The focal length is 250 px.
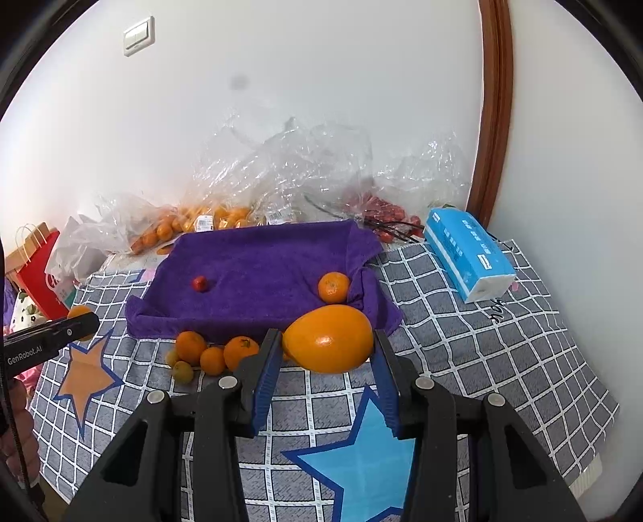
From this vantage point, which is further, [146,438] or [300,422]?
[300,422]

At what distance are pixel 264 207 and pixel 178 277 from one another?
19.6 centimetres

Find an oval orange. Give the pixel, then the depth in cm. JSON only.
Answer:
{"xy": [328, 337], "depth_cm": 9.7}

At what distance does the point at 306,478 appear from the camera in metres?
0.165

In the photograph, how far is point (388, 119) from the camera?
0.442 metres

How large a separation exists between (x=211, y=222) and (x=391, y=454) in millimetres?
487

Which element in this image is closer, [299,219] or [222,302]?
[222,302]

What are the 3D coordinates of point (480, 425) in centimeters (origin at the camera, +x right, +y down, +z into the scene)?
(5.0, 4.9, 5.8)

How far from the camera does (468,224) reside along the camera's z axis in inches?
13.49

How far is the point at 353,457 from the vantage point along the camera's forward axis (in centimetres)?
18.1

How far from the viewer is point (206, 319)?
0.882 feet

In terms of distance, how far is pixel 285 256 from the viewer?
0.402 m

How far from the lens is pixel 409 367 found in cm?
8.7

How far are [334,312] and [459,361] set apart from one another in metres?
0.223

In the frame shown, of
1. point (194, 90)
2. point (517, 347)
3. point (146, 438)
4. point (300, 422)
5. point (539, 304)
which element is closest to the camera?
point (146, 438)

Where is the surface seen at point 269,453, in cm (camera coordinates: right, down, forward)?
(-5.4, 17.1, 18.5)

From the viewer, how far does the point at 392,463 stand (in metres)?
0.173

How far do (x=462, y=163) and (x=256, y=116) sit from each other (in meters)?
0.493
